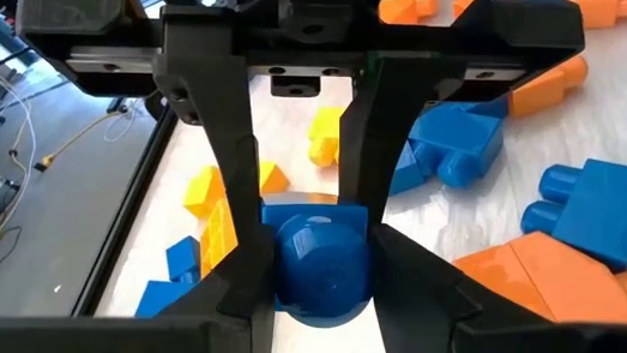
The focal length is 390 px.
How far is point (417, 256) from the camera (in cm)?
8.3
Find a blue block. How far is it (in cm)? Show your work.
Position in the image: (321, 271)
Endpoints: (314, 204), (322, 326)
Apparent span = √((322 − 314)² + (326 − 204)²) = 122 px
Real span ≈ 3.0 cm
Depth = focal length × real span / apparent span = 390 × 3.0 / 122 = 9.6 cm
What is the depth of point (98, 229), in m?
2.133
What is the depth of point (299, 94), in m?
0.170
